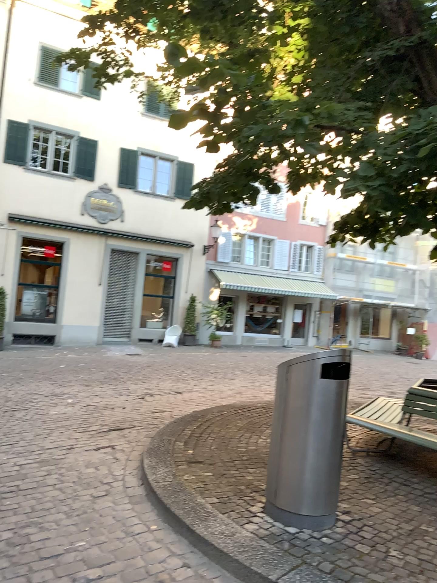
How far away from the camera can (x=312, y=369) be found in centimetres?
326

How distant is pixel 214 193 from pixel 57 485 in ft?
9.14

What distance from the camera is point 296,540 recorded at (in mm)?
2920

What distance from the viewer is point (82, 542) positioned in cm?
300

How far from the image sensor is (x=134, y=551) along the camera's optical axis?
2.92 m

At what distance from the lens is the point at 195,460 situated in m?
4.32

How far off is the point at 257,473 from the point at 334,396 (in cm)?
130

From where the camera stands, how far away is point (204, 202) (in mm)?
4406

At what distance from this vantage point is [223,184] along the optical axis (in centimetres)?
445

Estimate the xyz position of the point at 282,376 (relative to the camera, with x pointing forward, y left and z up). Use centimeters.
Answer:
(331, -44, -62)

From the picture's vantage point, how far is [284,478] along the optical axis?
326 centimetres

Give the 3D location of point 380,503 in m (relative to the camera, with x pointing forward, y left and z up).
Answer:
(3.59, -1.21, -1.62)

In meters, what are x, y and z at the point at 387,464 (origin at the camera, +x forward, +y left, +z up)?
(4.47, -1.56, -1.66)

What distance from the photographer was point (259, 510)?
329 cm
